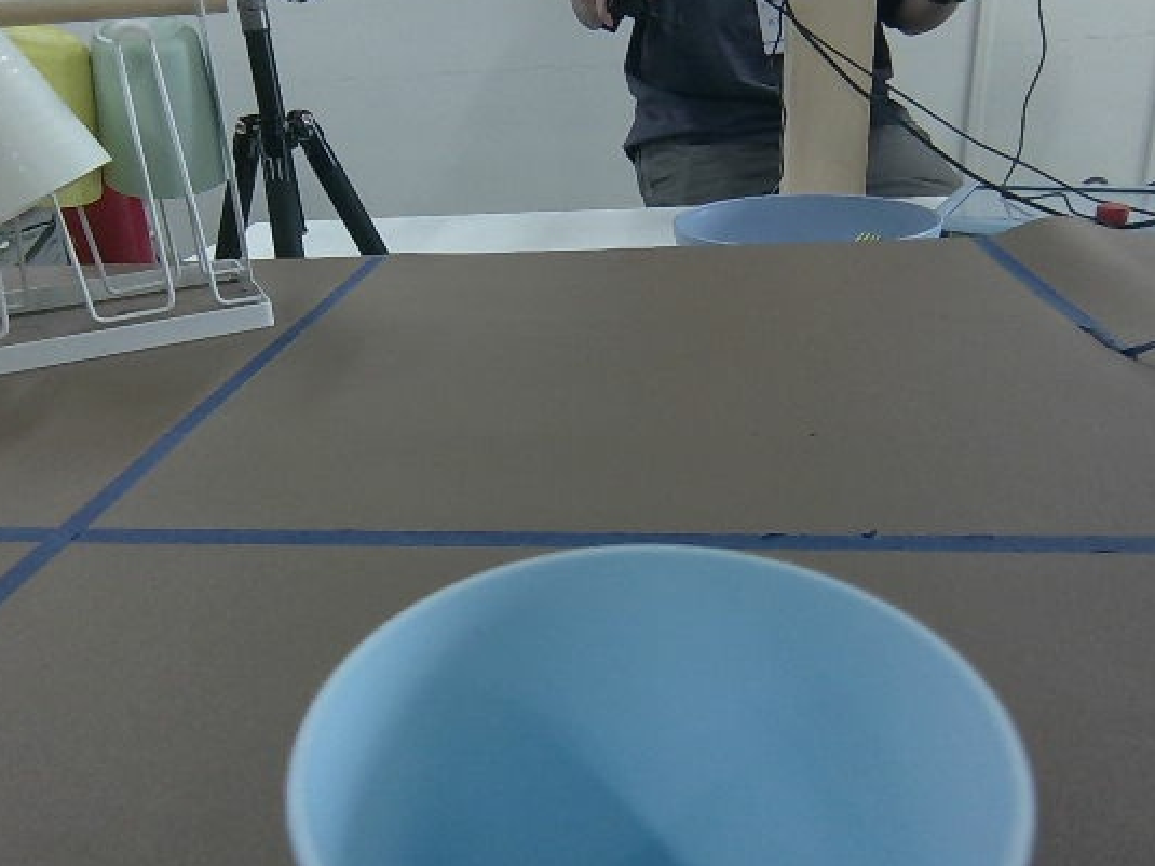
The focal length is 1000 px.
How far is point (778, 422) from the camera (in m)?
0.40
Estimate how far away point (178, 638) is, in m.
0.28
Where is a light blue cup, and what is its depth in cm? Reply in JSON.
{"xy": [678, 750], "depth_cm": 14.8}
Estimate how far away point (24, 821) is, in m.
0.22
